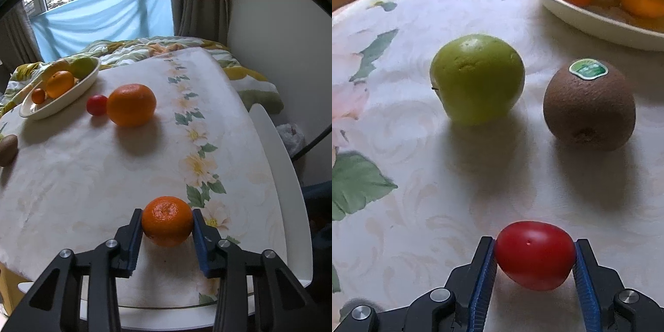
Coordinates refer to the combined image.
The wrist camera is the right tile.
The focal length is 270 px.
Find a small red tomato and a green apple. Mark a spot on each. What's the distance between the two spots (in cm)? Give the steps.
Small red tomato: at (534, 266), depth ≈ 9.8 cm
Green apple: at (476, 78), depth ≈ 12.5 cm
Difference in the image plane ≈ 8.7 cm
Depth difference = 12.5 - 9.8 = 2.7 cm
Straight-line distance = sqrt(difference in the image plane^2 + depth difference^2) = sqrt(8.7^2 + 2.7^2) = 9.1 cm
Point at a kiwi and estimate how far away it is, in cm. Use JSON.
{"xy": [589, 106], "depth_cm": 12.7}
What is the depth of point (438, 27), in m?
0.20
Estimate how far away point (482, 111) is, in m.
0.14
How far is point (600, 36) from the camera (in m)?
0.19
